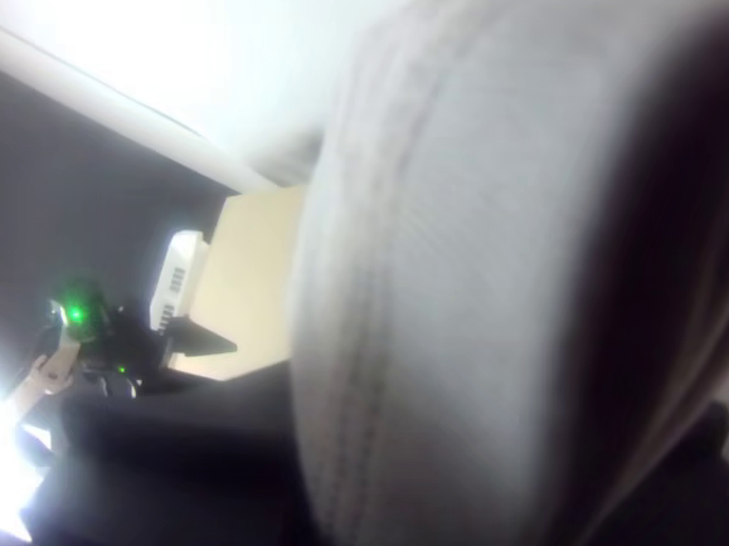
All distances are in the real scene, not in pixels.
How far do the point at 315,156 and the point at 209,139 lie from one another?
0.396 m

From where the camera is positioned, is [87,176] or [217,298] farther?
[87,176]

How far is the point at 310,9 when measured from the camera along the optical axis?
1.752ft

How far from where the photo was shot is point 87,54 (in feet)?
2.829

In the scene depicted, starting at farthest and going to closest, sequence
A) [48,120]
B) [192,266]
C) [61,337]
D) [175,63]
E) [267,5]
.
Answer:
[48,120] > [192,266] > [175,63] > [267,5] > [61,337]

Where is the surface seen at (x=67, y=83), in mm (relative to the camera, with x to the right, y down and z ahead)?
(-1045, -612, 1124)

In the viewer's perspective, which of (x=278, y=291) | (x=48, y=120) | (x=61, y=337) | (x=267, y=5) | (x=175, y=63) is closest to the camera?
(x=61, y=337)

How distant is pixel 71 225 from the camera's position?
1.469 meters

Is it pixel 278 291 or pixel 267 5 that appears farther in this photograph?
pixel 278 291

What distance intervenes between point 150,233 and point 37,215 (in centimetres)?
52.5

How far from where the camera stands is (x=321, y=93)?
0.770 metres

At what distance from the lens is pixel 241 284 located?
807 millimetres

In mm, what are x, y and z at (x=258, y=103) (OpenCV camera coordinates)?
(-240, -370, 889)

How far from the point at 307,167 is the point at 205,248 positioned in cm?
37.8

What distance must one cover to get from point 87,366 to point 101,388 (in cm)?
4.7

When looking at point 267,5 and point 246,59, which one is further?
point 246,59

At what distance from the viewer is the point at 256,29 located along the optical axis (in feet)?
2.012

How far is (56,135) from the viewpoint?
1420 millimetres

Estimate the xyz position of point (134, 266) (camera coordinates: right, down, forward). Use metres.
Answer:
(-0.971, -0.009, 1.641)

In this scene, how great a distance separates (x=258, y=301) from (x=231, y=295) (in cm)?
12.4

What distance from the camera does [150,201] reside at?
1.702 meters

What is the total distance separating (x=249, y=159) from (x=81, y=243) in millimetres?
865

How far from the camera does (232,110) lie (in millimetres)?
969
